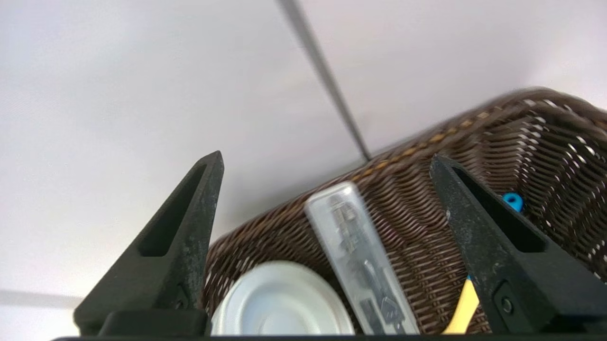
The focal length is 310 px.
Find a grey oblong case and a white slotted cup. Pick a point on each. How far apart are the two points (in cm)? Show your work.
Grey oblong case: pixel (361, 260), depth: about 21.2 cm
White slotted cup: pixel (279, 303), depth: about 23.9 cm
Gap in the image plane: about 7.2 cm
Depth gap = 23.9 - 21.2 = 2.7 cm
Distance = sqrt(gap in the image plane^2 + depth gap^2) = sqrt(7.2^2 + 2.7^2) = 7.7 cm
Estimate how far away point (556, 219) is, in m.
0.214
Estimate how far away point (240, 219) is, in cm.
26.8
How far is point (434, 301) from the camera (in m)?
0.248
